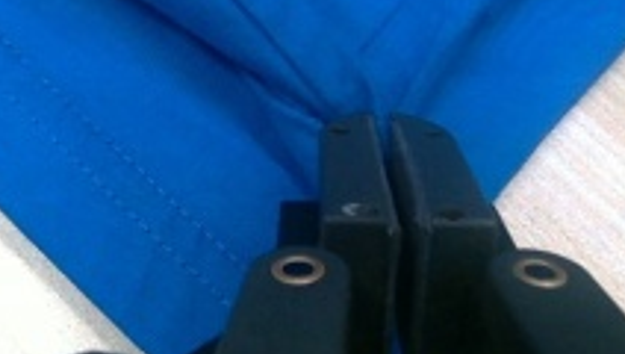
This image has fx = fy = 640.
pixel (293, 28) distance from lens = 11.5cm.
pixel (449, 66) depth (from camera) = 11.4cm.
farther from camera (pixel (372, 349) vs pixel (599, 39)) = Pixel (599, 39).
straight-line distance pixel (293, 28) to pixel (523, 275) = 6.6cm.
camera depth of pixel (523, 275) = 6.7cm.
